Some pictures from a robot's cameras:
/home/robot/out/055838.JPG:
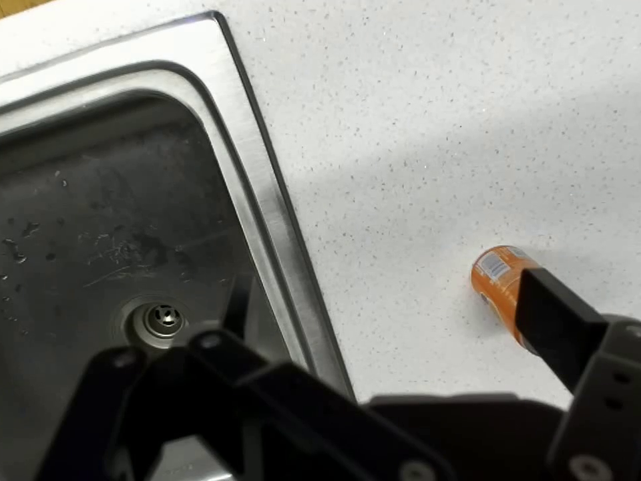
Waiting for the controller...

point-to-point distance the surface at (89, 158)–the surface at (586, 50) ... 0.48 meters
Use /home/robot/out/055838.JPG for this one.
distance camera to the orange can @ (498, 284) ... 0.43 meters
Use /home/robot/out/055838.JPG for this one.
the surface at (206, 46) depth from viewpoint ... 0.38 meters
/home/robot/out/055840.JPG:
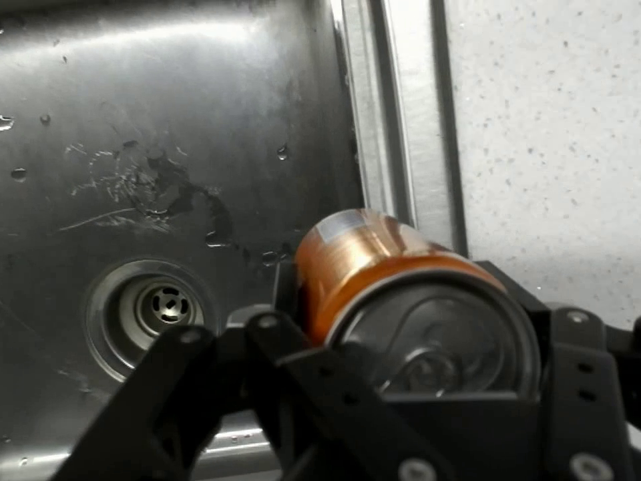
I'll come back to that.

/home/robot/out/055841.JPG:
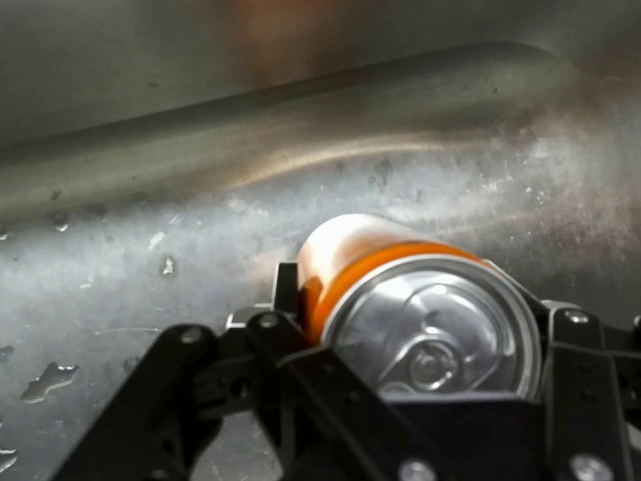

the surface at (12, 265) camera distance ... 0.20 meters
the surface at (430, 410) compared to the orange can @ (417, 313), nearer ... the surface at (430, 410)
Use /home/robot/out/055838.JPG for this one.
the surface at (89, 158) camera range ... 0.51 meters
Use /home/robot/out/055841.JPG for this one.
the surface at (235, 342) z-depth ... 0.12 meters
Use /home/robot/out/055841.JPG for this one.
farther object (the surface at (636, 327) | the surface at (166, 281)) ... the surface at (166, 281)
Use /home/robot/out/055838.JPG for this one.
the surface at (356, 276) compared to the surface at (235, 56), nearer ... the surface at (235, 56)
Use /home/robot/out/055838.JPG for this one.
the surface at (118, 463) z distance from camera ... 0.08 meters
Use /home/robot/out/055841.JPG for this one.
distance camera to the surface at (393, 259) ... 0.12 meters
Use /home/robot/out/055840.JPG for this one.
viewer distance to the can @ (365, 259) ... 0.13 meters
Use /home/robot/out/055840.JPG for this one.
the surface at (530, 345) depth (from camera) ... 0.13 meters
